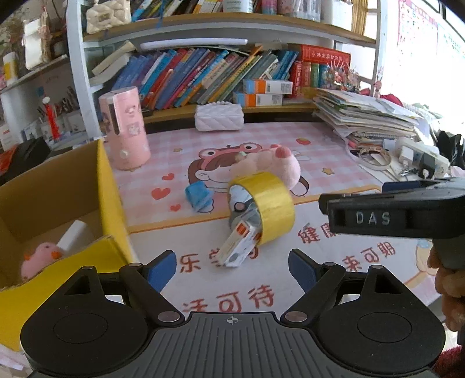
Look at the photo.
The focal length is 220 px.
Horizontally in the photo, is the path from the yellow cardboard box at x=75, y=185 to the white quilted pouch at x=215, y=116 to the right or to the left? right
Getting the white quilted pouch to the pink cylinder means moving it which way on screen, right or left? left
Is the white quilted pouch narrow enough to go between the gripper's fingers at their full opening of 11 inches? yep
